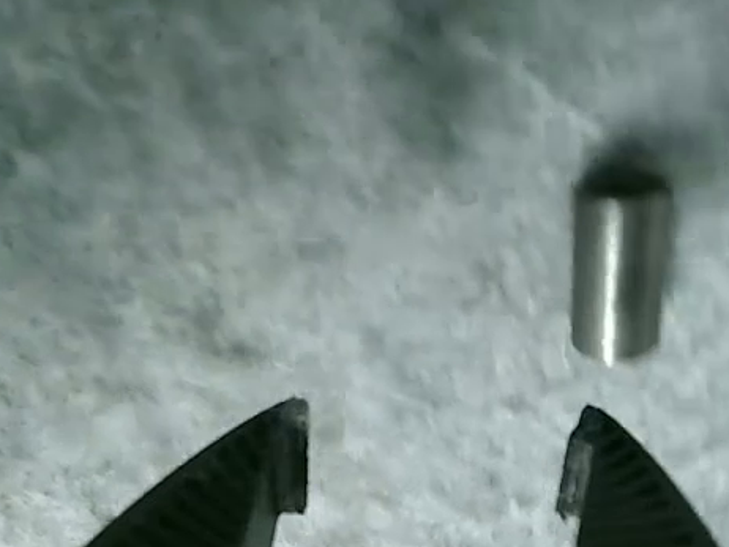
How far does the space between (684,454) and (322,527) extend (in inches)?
3.71

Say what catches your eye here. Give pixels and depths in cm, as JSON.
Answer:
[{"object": "short metal sleeve", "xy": [620, 265], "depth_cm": 13.4}]

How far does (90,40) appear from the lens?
140mm

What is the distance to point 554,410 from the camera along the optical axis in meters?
0.167

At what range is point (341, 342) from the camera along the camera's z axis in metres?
0.165

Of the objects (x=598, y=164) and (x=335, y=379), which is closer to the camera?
(x=598, y=164)

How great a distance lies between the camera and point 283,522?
193 mm

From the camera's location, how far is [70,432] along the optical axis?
7.35 inches

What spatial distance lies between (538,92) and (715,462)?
0.100 metres

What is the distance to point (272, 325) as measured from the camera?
165 mm

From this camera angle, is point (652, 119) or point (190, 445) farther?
point (190, 445)

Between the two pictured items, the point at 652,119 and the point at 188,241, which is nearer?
the point at 652,119

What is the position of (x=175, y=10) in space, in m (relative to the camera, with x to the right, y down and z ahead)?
(-0.035, -0.049, 0.135)

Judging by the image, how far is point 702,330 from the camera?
0.504 ft

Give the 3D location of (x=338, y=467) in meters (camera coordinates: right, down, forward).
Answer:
(-0.007, 0.050, 0.182)

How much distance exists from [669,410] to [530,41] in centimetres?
9.0

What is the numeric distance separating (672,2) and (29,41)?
12.0cm

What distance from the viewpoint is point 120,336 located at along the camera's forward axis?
0.171 m
